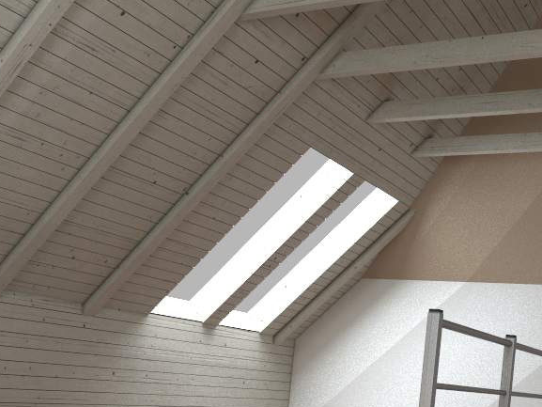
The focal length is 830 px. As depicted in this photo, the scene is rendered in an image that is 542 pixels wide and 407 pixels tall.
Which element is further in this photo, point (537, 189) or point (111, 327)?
point (537, 189)

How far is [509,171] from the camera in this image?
476cm

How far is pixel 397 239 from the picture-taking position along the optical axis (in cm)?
529

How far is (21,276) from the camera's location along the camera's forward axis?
11.7 ft

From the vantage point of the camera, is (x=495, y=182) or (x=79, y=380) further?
(x=495, y=182)

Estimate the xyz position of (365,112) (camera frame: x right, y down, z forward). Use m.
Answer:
(0.46, -0.43, 4.12)

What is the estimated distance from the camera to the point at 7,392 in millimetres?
3528

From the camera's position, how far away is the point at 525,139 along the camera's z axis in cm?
435

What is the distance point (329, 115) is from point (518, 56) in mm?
997

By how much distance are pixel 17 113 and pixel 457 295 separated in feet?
10.4

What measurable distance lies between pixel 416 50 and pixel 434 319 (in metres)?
1.57

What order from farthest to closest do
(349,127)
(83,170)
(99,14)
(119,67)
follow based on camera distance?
(349,127) → (83,170) → (119,67) → (99,14)

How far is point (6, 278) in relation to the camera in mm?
3441

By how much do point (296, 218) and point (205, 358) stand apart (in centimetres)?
99

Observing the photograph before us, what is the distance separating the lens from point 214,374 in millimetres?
4857

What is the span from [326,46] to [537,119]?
62.4 inches

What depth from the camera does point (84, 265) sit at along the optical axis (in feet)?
12.3

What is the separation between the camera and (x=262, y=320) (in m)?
5.30

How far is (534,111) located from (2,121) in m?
2.24

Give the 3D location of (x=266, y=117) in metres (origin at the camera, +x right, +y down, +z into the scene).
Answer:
(-0.02, -0.36, 3.64)

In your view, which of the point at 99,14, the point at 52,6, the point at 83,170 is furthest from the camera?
the point at 83,170

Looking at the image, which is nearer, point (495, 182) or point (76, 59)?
point (76, 59)

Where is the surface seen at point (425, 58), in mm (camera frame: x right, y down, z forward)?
(608, -555, 3392)
